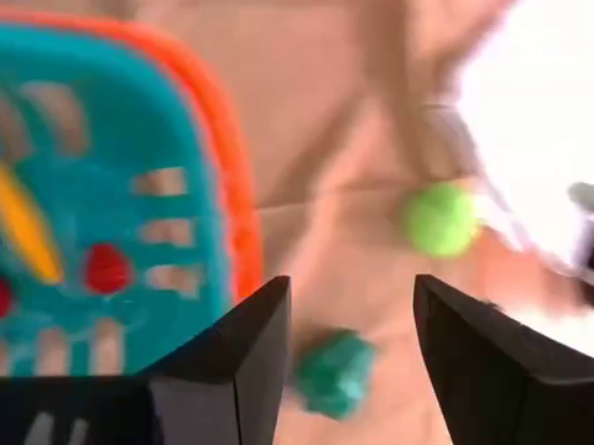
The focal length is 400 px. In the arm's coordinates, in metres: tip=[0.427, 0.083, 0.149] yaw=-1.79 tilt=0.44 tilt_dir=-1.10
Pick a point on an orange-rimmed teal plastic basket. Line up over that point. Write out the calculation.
Orange-rimmed teal plastic basket: pixel (225, 173)
Where the gripper would land: (251, 233)
Gap right in the image ~ -0.026 m
Gap up in the image ~ 0.033 m
Image right, in the arm's axes = (cos(yaw), sin(yaw)) = (cos(-1.79), sin(-1.79)) = (-0.217, -0.976)
Image up, in the arm's axes = (-sin(yaw), cos(yaw)) = (0.976, -0.217)
Move = gap right * image right + gap up * image up = -0.026 * (-0.217, -0.976) + 0.033 * (0.976, -0.217) = (0.038, 0.018) m
New position = tip + move = (0.427, 0.083) + (0.038, 0.018) = (0.465, 0.101) m
Distance to move = sqrt(0.038**2 + 0.018**2) = 0.042 m
Lined up before moving (within 0.02 m)? 0.042 >= 0.02, so no
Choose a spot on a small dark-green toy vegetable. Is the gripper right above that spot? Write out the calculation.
Small dark-green toy vegetable: pixel (334, 370)
Where the gripper would land: (251, 233)
Gap right in the image ~ 0.044 m
Gap up in the image ~ -0.082 m
Image right, in the arm's axes = (cos(yaw), sin(yaw)) = (cos(-1.79), sin(-1.79)) = (-0.217, -0.976)
Image up, in the arm's axes = (-sin(yaw), cos(yaw)) = (0.976, -0.217)
Move = gap right * image right + gap up * image up = 0.044 * (-0.217, -0.976) + (-0.082) * (0.976, -0.217) = (-0.090, -0.025) m
New position = tip + move = (0.427, 0.083) + (-0.090, -0.025) = (0.337, 0.058) m
Distance to move = sqrt((-0.090)**2 + (-0.025)**2) = 0.093 m
Lined up (within 0.02 m)? 0.093 >= 0.02, so no
